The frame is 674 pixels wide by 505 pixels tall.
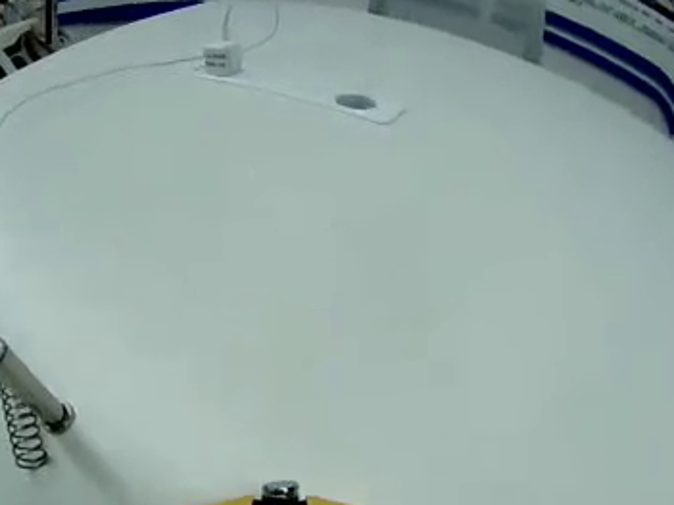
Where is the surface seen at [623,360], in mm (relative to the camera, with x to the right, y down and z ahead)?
(180, 57, 198)

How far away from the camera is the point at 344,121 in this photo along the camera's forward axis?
360mm

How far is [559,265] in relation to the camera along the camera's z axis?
0.250m

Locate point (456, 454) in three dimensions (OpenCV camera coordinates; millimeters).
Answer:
(53, 83, 151)

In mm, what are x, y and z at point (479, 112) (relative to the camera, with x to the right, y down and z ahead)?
(167, -165, 431)

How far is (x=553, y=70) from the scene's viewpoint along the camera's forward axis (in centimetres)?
164.4

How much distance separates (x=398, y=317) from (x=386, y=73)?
1.280 feet

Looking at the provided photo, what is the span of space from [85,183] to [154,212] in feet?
0.268

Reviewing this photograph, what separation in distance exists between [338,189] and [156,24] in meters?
0.750

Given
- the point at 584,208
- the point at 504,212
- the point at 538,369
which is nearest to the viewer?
the point at 538,369

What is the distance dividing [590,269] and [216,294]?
0.833 feet

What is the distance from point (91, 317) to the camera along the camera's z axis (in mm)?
179

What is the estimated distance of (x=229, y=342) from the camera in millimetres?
179

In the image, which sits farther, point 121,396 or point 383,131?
point 383,131

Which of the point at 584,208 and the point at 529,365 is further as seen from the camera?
the point at 584,208

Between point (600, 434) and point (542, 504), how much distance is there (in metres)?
0.055

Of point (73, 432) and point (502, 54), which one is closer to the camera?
point (73, 432)

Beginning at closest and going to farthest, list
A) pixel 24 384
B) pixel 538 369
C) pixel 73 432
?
pixel 24 384
pixel 73 432
pixel 538 369

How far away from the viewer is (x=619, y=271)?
0.848 ft

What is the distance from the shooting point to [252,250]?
0.737ft

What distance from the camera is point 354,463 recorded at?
145 millimetres

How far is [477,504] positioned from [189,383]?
0.136 meters

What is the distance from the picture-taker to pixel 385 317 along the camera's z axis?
201 millimetres
